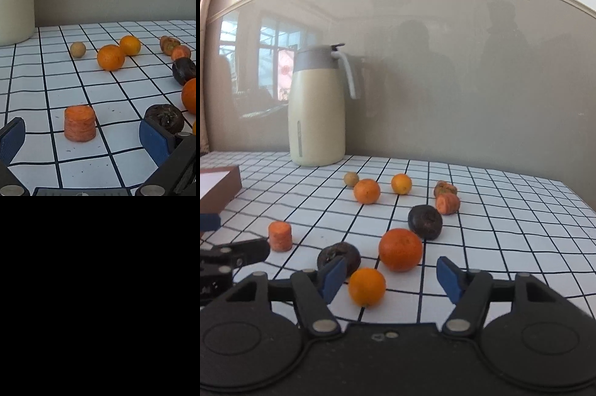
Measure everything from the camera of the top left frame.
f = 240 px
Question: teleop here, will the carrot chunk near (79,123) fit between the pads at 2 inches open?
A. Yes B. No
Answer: A.

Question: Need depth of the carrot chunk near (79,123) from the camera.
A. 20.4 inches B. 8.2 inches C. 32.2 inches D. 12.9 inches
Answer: B.

